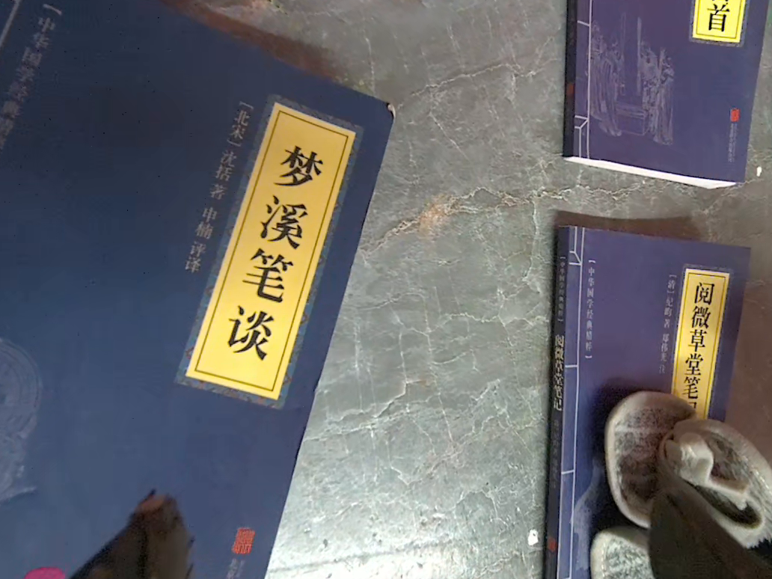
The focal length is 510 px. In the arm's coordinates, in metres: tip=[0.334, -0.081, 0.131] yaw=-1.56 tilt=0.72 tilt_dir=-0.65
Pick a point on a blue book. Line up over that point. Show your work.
Blue book: pixel (72, 344)
Spot straight below the gripper: (301, 414)
Error right in the image ≈ -0.066 m
Error up in the image ≈ 0.025 m
Image right, in the arm's axes = (cos(yaw), sin(yaw)) = (cos(-1.56), sin(-1.56)) = (0.011, -1.000)
Image up, in the arm's axes = (-sin(yaw), cos(yaw)) = (1.000, 0.011)
Move = error right * image right + error up * image up = -0.066 * (0.011, -1.000) + 0.025 * (1.000, 0.011) = (0.024, 0.066) m
New position = tip + move = (0.334, -0.081) + (0.024, 0.066) = (0.358, -0.015) m
Distance to move = sqrt(0.024^2 + 0.066^2) = 0.070 m
Already lined up (within 0.02 m)? 0.070 >= 0.02, so no
